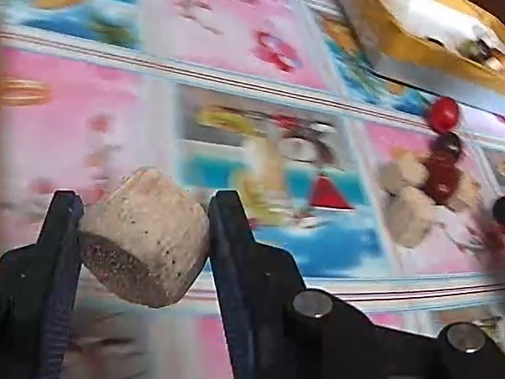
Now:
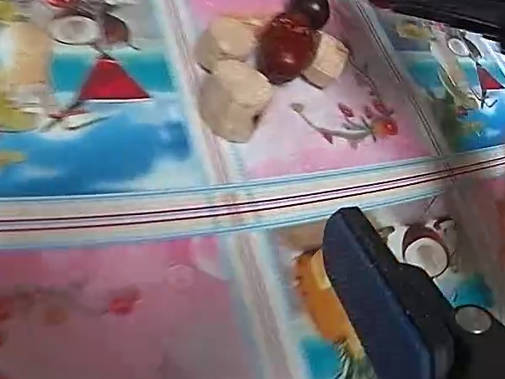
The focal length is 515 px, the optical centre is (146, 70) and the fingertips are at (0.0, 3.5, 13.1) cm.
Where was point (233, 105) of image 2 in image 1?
[413, 220]
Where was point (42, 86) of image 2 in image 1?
[282, 192]
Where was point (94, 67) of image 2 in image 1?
[315, 181]
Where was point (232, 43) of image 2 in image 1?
[410, 174]
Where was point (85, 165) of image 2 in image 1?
[319, 255]
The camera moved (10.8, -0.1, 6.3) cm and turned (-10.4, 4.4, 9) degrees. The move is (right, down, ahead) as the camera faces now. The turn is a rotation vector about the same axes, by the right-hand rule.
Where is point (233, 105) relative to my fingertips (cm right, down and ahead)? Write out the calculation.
In image 1: (413, 220)
Lens distortion: too large to triangulate
Depth by eye ≈ 22.5 cm
Right of the camera = (x − centre x) × depth ÷ focal length = (233 − 146) × 22.5 ÷ 515 = 3.8 cm
Down from the camera = (y − centre y) × depth ÷ focal length = (105 − 70) × 22.5 ÷ 515 = 1.5 cm
Offset = (right, down, depth) − fingertips = (3.8, 1.5, 22.5) − (0.0, 3.5, 13.1) = (3.8, -2.0, 9.4) cm
Is that point where the fingertips would close? no
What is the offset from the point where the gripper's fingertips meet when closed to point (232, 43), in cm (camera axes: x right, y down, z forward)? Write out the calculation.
In image 1: (410, 174)
Lens distortion: too large to triangulate
Depth by eye ≈ 24.6 cm
Right of the camera = (x − centre x) × depth ÷ focal length = (232 − 146) × 24.6 ÷ 515 = 4.1 cm
Down from the camera = (y − centre y) × depth ÷ focal length = (43 − 70) × 24.6 ÷ 515 = -1.3 cm
Offset = (right, down, depth) − fingertips = (4.1, -1.3, 24.6) − (0.0, 3.5, 13.1) = (4.1, -4.8, 11.5) cm
Is that point where the fingertips would close? no
